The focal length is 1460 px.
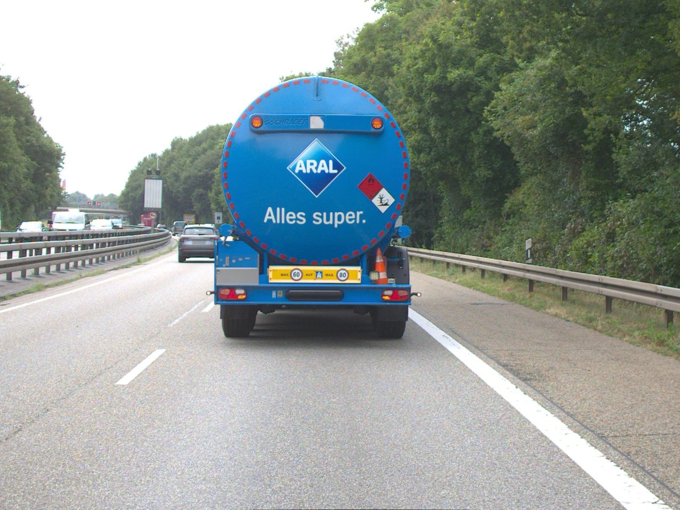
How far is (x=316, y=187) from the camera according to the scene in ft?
57.2

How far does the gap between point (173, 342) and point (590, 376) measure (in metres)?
6.01

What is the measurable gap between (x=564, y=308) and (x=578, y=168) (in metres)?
16.4

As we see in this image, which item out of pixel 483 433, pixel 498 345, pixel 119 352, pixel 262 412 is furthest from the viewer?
pixel 498 345

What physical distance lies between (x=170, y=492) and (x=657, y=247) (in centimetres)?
2446

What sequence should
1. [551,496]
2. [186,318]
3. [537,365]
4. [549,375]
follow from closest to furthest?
[551,496] → [549,375] → [537,365] → [186,318]

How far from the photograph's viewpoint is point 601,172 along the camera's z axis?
40.5 meters

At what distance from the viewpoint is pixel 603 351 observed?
1789 cm

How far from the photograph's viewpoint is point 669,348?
18219mm

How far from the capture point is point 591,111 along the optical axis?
40.5 m

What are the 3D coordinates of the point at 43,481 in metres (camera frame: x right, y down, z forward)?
(-1.75, 1.33, 8.61)

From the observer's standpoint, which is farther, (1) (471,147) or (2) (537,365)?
(1) (471,147)

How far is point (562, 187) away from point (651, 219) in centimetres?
918

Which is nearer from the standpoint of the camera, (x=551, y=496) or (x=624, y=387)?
(x=551, y=496)

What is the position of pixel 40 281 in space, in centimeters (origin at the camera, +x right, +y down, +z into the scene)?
(-716, 64, 3488)

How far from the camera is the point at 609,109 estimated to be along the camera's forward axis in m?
35.3

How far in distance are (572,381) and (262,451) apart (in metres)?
5.47

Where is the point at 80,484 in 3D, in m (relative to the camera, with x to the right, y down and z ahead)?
(-1.52, 1.34, 8.56)

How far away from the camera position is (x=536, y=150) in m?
47.4

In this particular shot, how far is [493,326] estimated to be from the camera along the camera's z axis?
22.3m

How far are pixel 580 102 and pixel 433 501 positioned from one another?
110ft

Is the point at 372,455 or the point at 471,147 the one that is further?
the point at 471,147

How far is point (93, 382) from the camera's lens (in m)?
14.0
